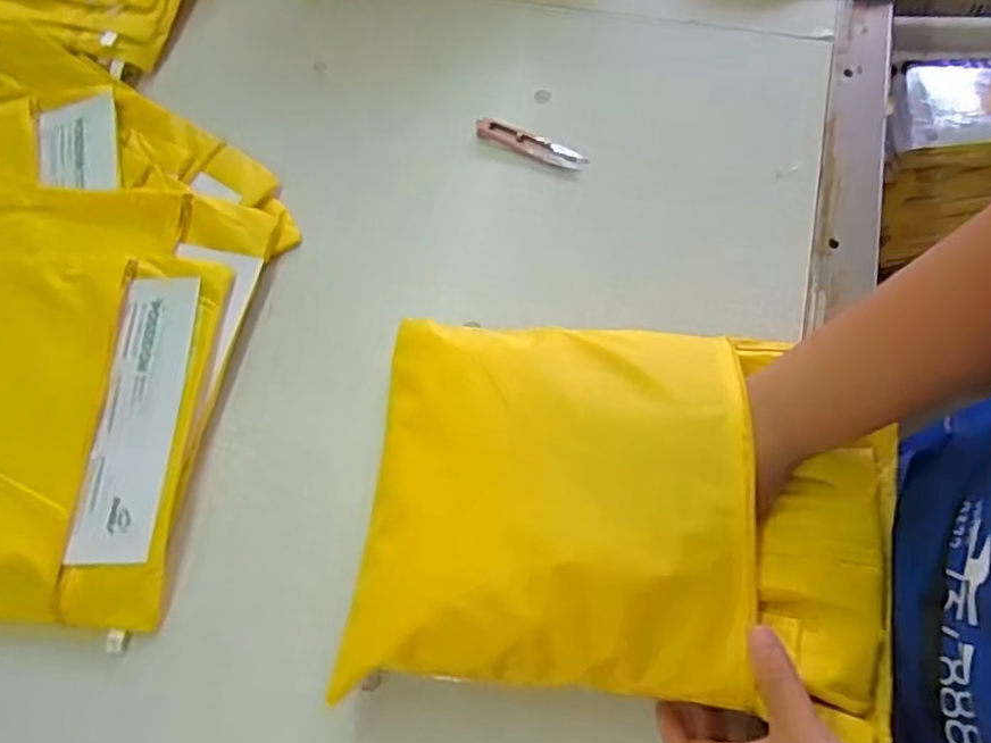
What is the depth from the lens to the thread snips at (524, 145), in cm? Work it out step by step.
Edge pixels: (476, 125), (584, 167)
Actual size across the view ≈ 10.0 cm
Size in pixels = √((584 - 476)² + (167 - 125)²) = 116 px
Focal length ≈ 720 px
Depth = focal length · actual size / size in pixels = 720 · 10.0 / 116 = 62.1 cm
